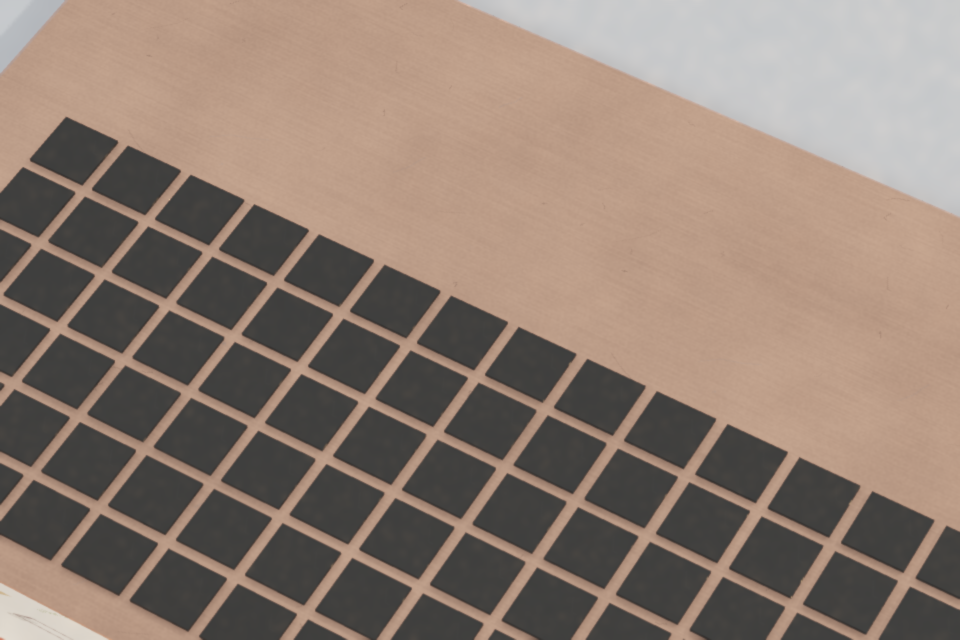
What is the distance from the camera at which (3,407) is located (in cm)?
77.8

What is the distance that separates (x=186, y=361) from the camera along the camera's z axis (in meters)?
0.785

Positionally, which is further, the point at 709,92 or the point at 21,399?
the point at 709,92

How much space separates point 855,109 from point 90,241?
0.656 feet

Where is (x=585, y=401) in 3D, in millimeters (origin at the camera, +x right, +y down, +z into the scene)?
(25, 19, 776)

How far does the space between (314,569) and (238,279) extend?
8.6 centimetres

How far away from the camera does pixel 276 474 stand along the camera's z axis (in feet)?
2.510

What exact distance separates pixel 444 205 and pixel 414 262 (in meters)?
0.019

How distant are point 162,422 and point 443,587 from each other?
82 mm

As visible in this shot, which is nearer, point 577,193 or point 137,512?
point 137,512

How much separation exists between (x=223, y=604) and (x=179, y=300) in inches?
3.46

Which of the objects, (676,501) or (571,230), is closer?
(676,501)

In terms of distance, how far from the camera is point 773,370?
78.2 cm

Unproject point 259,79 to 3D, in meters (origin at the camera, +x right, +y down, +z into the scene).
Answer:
(-0.057, -0.062, 0.839)

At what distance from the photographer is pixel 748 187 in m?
0.815

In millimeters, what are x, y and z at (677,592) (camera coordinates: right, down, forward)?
(45, 62, 744)

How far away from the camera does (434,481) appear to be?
2.504ft

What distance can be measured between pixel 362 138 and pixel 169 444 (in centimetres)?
10.3

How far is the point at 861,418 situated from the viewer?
773 millimetres

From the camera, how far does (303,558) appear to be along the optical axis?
751 mm

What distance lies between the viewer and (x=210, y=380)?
0.781 meters
